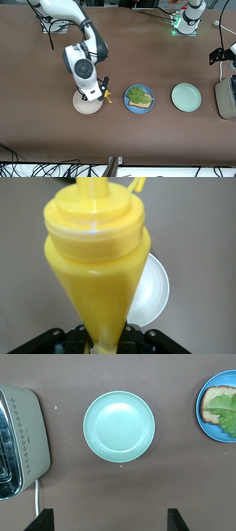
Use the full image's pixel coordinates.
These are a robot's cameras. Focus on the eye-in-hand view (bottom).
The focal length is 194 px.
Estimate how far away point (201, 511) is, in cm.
60.2
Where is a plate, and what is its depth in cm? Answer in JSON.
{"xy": [222, 431], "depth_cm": 55.1}
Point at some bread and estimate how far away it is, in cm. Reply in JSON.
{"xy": [206, 399], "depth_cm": 52.6}
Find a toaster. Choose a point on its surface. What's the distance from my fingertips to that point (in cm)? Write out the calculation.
Where the fingertips would meet: pixel (111, 512), depth ≈ 16.4 cm
Toaster: pixel (28, 442), depth ≈ 43.4 cm
Forward = object depth - fingertip depth = 43.4 - 16.4 = 27.0 cm
Right of the fingertips ≈ -20.6 cm
Down from the fingertips ≈ -5.5 cm
Distance = √(forward² + right² + down²) = √(27.0² + (-20.6)² + (-5.5)²) = 34.4 cm
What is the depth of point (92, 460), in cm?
57.3
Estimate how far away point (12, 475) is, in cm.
39.2
